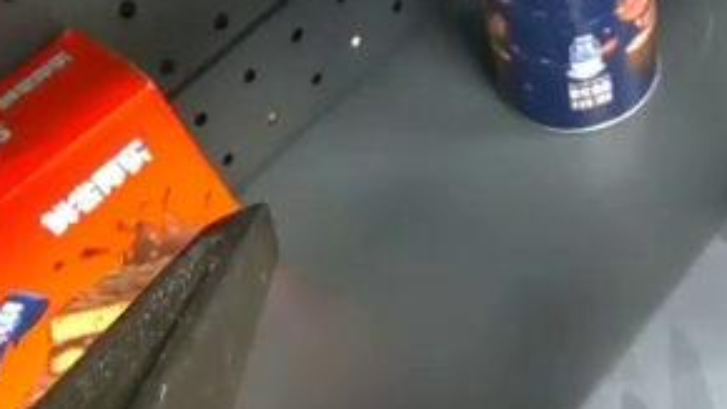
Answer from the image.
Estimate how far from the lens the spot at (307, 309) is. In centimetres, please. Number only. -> 31.7
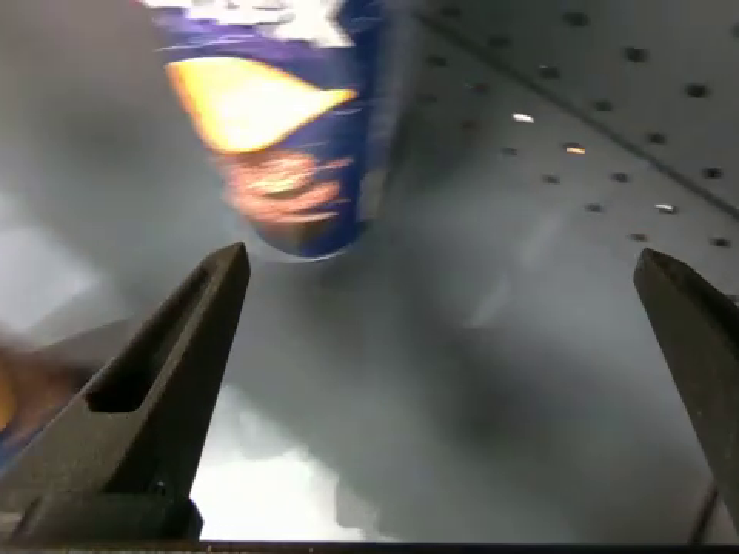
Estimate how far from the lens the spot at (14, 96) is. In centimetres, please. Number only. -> 30.4
